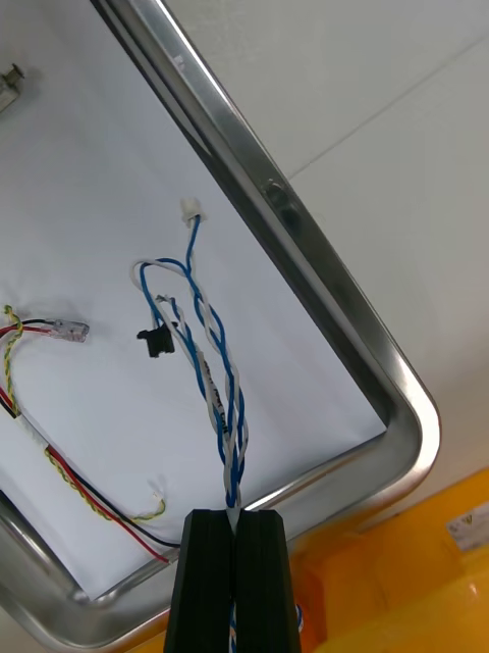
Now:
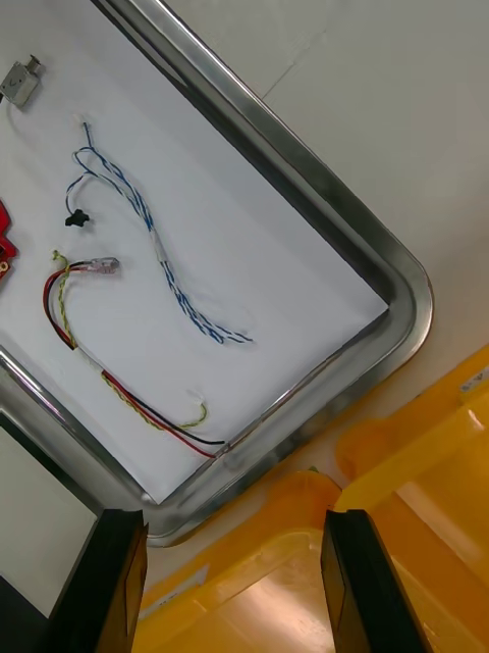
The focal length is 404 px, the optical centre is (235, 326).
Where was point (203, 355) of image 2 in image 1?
[172, 446]
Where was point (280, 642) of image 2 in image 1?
out of view
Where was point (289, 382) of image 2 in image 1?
[265, 487]
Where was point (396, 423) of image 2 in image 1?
[374, 550]
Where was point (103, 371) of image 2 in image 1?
[48, 447]
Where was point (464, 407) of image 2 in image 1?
[465, 579]
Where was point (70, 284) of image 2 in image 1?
[22, 341]
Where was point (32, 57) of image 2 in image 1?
[14, 67]
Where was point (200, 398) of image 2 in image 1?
[160, 492]
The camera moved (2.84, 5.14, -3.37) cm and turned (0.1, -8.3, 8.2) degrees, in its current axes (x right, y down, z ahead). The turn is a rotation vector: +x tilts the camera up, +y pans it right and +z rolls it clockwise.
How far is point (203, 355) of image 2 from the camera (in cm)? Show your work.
In image 1: (172, 446)
Lens distortion: small
With the camera's turn undone = (172, 446) rotated by (-0.1, 8.3, -8.2) degrees = (248, 449)
Parallax in y = 449 − 355 = 94 px
Pixels from centre = 449 − 326 = 123 px
Depth = (focal length × move down − pixels from centre × move ahead) ÷ parallax = (404 × 5.14 − 123 × (-3.37)) ÷ 94 = (2076.56 − (-414.51)) ÷ 94 = 2491.07 ÷ 94 = 26.5 cm
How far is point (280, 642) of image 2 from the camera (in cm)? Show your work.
In image 1: out of view, so can't triangulate
Depth ≈ 31.2 cm
